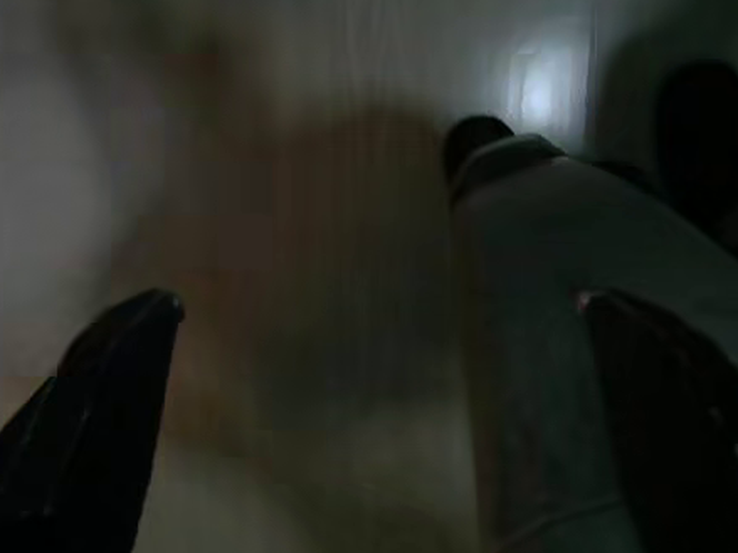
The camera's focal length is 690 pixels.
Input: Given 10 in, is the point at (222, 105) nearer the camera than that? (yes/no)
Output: No.
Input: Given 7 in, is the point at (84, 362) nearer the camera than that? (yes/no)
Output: Yes.
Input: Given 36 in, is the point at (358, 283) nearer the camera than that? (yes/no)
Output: Yes.
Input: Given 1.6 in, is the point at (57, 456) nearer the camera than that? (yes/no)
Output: No.
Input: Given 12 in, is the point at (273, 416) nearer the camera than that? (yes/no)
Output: No.
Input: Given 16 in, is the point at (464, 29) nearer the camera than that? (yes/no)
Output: No.
